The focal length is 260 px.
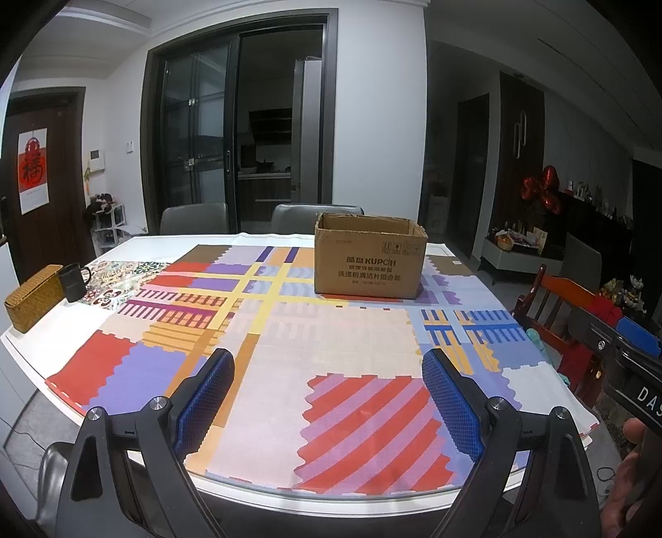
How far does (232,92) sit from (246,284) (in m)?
1.58

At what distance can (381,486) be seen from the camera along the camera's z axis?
0.653 feet

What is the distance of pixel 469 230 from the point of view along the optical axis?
2797mm

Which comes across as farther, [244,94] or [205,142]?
[244,94]

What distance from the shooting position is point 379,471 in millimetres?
217

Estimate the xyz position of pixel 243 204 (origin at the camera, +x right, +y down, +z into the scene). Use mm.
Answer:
(-1230, -1126, 3456)

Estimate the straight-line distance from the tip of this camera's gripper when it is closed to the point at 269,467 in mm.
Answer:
200

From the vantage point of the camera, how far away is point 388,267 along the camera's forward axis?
51.1 centimetres

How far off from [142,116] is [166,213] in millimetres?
1239

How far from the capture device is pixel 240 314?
476mm

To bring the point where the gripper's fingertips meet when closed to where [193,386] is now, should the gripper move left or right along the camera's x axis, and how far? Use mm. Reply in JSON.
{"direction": "left", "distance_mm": 48}

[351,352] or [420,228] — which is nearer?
[351,352]

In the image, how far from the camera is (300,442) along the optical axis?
252mm

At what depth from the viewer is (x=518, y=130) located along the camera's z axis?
5.472ft

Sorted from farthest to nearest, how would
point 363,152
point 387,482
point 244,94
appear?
point 244,94
point 363,152
point 387,482

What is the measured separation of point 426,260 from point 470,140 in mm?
2949

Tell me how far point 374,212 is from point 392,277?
1.18m

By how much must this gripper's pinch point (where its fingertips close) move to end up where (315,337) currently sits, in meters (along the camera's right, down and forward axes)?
(-0.021, 0.062, 0.298)

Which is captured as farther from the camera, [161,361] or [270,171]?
[270,171]

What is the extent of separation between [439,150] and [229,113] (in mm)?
3070

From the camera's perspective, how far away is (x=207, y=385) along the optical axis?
0.08 metres

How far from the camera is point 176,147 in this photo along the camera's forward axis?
1531mm

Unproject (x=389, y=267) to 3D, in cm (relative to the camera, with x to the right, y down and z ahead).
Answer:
(12.7, -2.9, 51.1)

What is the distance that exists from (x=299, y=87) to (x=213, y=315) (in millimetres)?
1759

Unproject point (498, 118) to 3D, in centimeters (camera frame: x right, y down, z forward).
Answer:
(175.8, -167.6, 176.9)

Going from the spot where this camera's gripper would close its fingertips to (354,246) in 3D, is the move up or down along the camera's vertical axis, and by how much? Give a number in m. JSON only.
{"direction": "up", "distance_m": 0.103}

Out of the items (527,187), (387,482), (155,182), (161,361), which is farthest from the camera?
(527,187)
